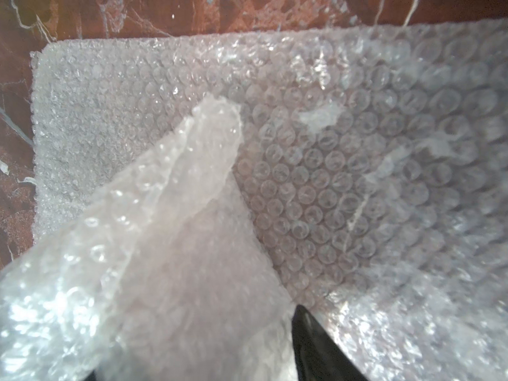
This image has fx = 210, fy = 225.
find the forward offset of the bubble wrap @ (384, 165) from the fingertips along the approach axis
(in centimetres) The bubble wrap @ (384, 165): 3.7 centimetres.
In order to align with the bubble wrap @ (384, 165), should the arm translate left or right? Looks like right.
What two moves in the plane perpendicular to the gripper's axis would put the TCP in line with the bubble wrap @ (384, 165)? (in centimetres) It's 7.8 centimetres to the right and 5.2 centimetres up.
